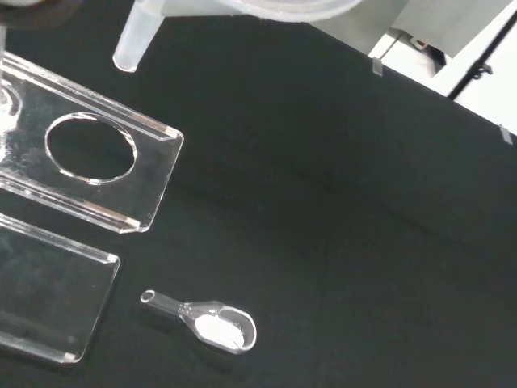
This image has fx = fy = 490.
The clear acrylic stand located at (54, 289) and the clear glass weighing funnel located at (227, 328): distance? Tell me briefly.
approx 0.146 m
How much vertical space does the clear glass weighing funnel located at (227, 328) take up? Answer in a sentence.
I'd say 0.018 m.
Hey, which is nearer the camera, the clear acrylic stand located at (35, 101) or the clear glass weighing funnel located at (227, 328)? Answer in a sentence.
The nearer one is the clear acrylic stand.
